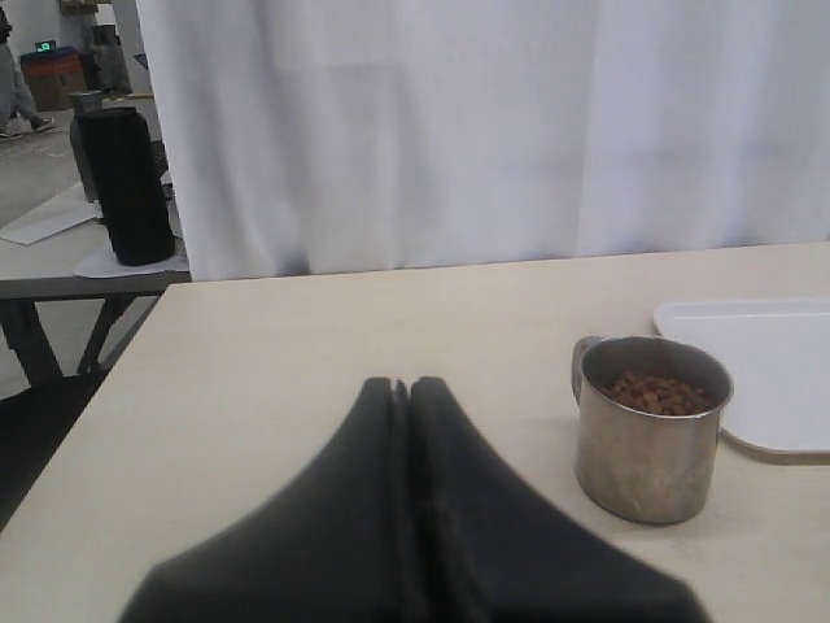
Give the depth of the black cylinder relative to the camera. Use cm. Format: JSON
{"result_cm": 74.4}

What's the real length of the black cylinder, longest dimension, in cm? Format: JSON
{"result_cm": 18.5}

